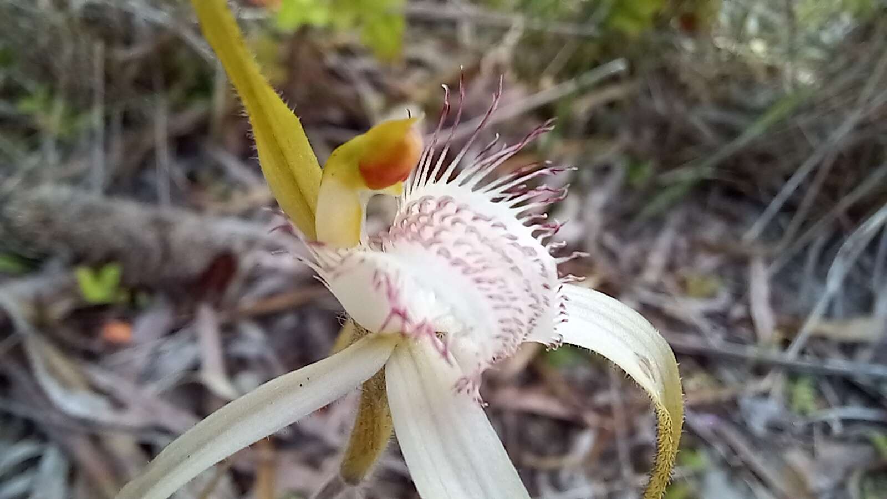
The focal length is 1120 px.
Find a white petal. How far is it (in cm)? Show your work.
Position in the image: (633, 359)
Edges: (585, 288), (672, 465)
Size in the image = √((672 − 585)² + (465 − 288)²) = 197 px
Real size ≈ 1.7 cm
Depth = focal length × real size / size in the image = 1120 × 1.7 / 197 = 9.7 cm
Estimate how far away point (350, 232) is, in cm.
8.9
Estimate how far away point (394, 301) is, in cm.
8.6
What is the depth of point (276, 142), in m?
0.088
